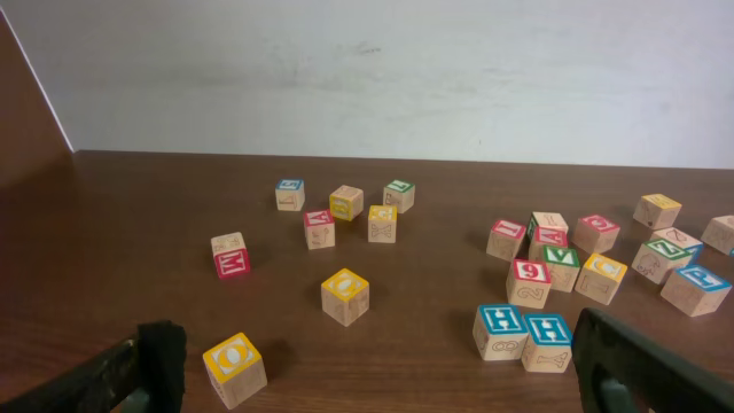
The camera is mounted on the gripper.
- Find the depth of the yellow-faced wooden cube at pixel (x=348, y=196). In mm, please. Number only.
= 453
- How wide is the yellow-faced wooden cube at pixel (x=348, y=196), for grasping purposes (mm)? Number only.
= 43
